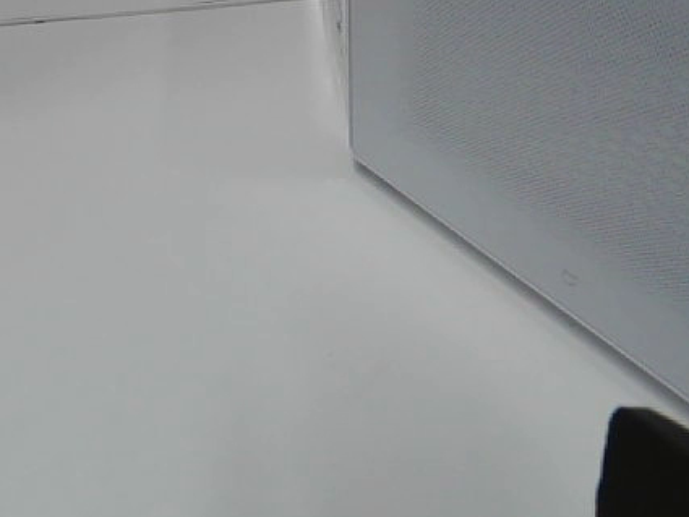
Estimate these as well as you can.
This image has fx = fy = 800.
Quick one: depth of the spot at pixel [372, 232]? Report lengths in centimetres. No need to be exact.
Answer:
About 51 cm from the camera.
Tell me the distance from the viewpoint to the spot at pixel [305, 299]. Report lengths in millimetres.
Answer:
472 mm, roughly.
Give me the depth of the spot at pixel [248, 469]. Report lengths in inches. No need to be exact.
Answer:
16 in from the camera.
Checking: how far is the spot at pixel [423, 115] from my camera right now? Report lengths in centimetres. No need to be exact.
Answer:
45 cm or so.
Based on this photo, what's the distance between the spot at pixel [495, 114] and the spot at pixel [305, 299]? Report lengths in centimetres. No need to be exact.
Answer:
I get 15 cm.
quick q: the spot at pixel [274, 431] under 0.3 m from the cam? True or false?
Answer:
false
